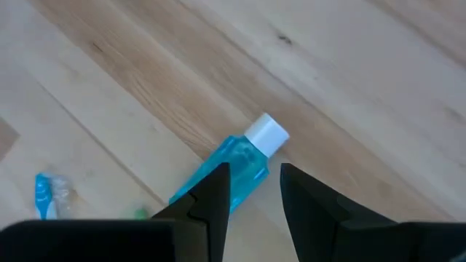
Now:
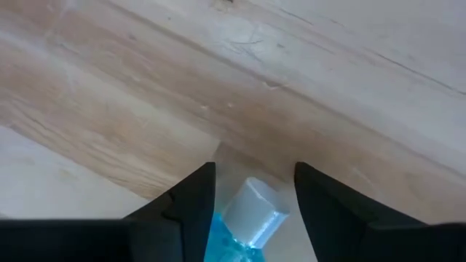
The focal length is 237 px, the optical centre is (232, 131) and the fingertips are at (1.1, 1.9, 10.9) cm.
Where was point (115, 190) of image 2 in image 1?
[181, 147]
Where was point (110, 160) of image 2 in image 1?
[183, 125]
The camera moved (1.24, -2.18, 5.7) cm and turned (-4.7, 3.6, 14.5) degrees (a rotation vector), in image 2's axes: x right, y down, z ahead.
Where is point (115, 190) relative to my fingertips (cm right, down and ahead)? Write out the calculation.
In image 1: (181, 147)
Lens distortion: small
Corrected for the turn = (181, 147) rotated by (4.7, -3.6, -14.5) degrees = (169, 142)
Parallax in x = 169 - 115 = 54 px
Pixels from centre = 169 - 232 = -63 px
Depth = (focal length × move right - pixels from centre × move ahead) / parallax = (237 × 1.24 - (-63) × 5.7) / 54 = (293.88 - (-359.1)) / 54 = 652.98 / 54 = 12.1 cm
Right of the camera = (x - centre x) × depth / focal length = (115 - 232) × 12.1 / 237 = -6.0 cm
Down from the camera = (y - centre y) × depth / focal length = (190 - 131) × 12.1 / 237 = 3.0 cm
From the fingertips = (right, down, depth) - fingertips = (-6.0, 3.0, 12.1) - (1.1, 1.9, 10.9) = (-7.1, 1.1, 1.2) cm
Between the fingers? no
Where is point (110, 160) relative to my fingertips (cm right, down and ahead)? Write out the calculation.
In image 1: (183, 125)
Lens distortion: small
Corrected for the turn = (183, 125) rotated by (4.7, -3.6, -14.5) degrees = (165, 120)
Parallax in x = 165 - 110 = 55 px
Pixels from centre = 165 - 232 = -67 px
Depth = (focal length × move right - pixels from centre × move ahead) / parallax = (237 × 1.24 - (-67) × 5.7) / 55 = (293.88 - (-381.9)) / 55 = 675.78 / 55 = 12.3 cm
Right of the camera = (x - centre x) × depth / focal length = (110 - 232) × 12.3 / 237 = -6.3 cm
Down from the camera = (y - centre y) × depth / focal length = (160 - 131) × 12.3 / 237 = 1.5 cm
From the fingertips = (right, down, depth) - fingertips = (-6.3, 1.5, 12.3) - (1.1, 1.9, 10.9) = (-7.4, -0.4, 1.4) cm
Between the fingers? no
